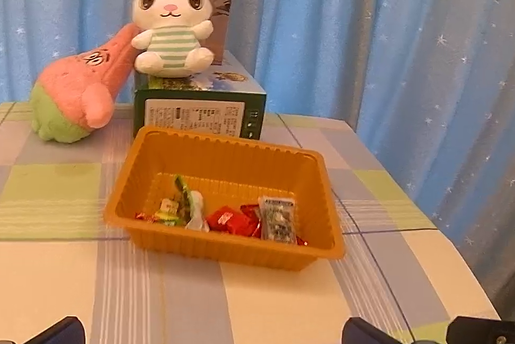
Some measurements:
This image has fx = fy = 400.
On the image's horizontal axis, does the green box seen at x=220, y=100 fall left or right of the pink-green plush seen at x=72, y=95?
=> Right
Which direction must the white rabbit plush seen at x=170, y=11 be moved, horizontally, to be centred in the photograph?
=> Right
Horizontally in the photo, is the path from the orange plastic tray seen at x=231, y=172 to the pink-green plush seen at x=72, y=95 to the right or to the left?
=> Left
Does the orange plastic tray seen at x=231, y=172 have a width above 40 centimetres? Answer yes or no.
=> No
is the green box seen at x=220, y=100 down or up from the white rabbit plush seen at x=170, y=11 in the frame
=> Down
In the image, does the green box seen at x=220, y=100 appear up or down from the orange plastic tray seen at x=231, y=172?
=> Up
